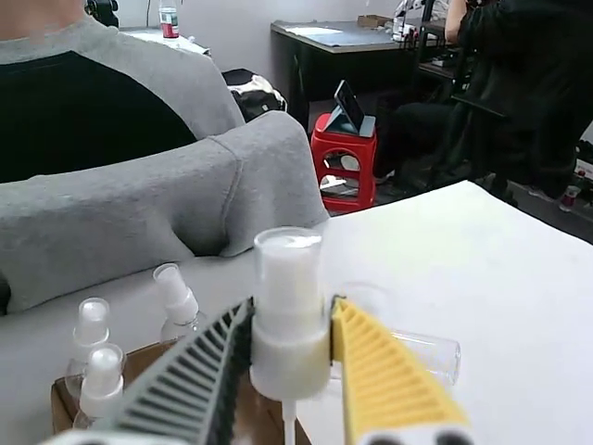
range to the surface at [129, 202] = 473 millimeters
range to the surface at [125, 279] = 534 millimeters
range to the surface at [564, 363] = 401 millimeters
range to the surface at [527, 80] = 1153 millimeters
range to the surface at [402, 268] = 514 millimeters
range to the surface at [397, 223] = 591 millimeters
